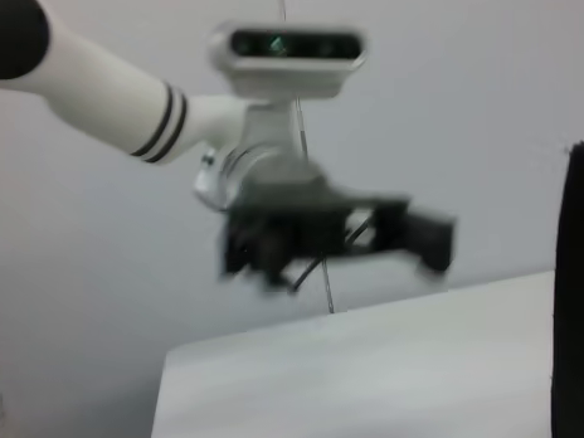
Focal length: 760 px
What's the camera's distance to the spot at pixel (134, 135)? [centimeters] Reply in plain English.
The spot at pixel (134, 135) appears at a camera distance of 51.9 centimeters.
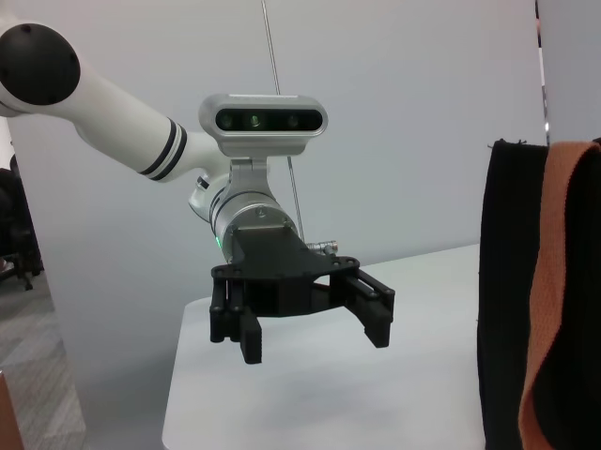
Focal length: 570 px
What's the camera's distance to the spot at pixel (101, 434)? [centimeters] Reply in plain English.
The spot at pixel (101, 434) appears at a camera distance of 91.4 centimeters.
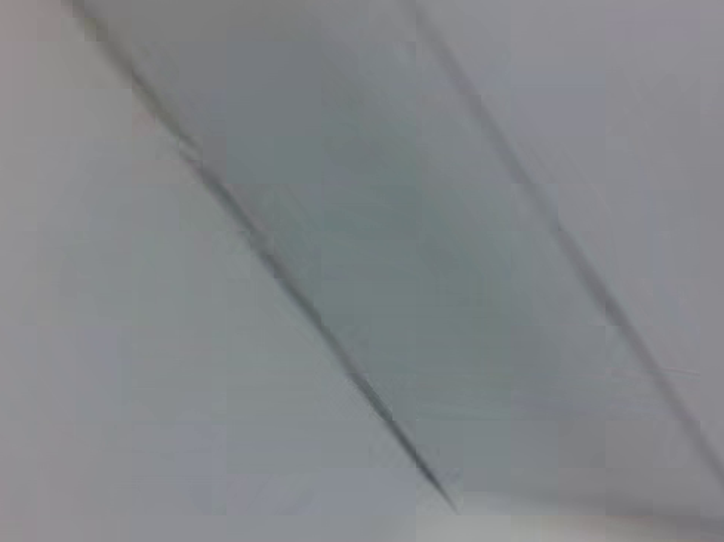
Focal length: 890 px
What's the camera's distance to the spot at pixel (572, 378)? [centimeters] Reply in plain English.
The spot at pixel (572, 378) appears at a camera distance of 67.3 centimeters.
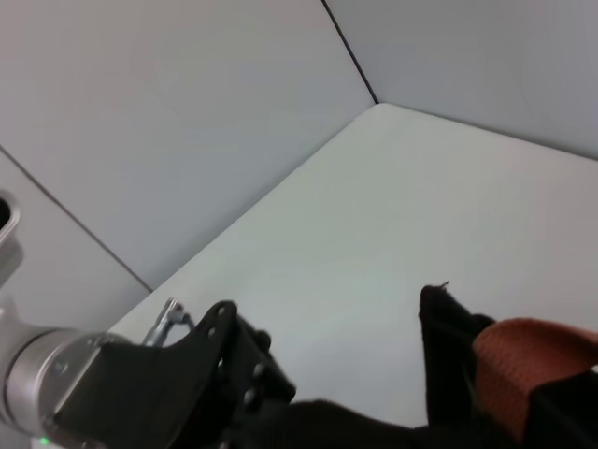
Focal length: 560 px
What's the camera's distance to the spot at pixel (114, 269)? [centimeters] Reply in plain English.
The spot at pixel (114, 269) appears at a camera distance of 73.4 centimeters.
